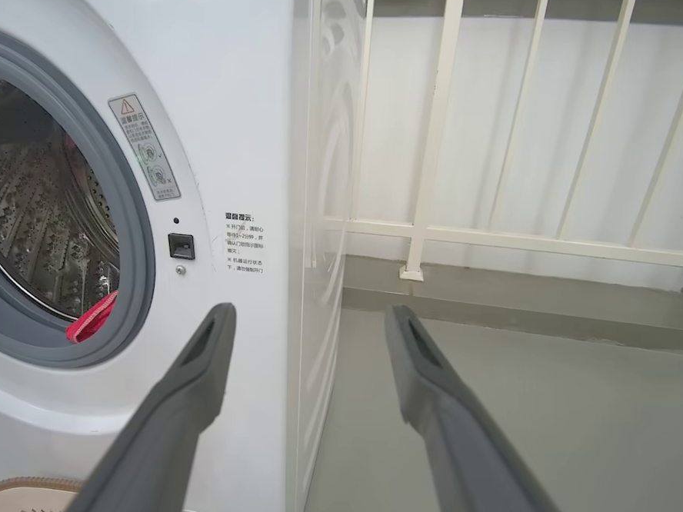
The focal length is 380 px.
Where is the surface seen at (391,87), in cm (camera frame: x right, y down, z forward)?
(14.0, -49.8, 117.3)

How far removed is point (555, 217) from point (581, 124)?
0.860ft

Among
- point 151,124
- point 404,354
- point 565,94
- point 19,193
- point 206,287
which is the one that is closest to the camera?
point 404,354

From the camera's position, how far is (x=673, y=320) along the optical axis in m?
1.102

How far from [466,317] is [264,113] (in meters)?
1.023

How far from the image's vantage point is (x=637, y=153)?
3.665 feet

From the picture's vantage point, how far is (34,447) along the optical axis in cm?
40.8

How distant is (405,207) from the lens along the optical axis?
4.106ft

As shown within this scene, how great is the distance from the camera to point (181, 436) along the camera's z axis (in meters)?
0.067

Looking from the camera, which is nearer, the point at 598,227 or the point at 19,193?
the point at 19,193

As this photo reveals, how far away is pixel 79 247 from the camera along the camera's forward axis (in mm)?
666

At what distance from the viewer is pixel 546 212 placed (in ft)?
3.958

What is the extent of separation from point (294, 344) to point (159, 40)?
0.244 m

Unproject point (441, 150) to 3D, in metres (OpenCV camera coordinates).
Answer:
(0.294, -0.315, 1.197)

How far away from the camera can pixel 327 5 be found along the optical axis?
29.2 cm

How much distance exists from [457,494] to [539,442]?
32.50 inches

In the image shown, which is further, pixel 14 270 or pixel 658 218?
pixel 658 218

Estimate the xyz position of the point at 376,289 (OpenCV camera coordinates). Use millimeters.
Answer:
(102, 103, 1170)

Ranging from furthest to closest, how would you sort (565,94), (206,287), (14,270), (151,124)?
(565,94)
(14,270)
(206,287)
(151,124)

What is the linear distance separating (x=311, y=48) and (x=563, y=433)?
2.762 ft

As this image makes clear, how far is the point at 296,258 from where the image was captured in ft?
0.975

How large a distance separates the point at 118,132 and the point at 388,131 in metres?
1.016

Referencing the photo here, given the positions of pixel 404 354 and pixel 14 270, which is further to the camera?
pixel 14 270
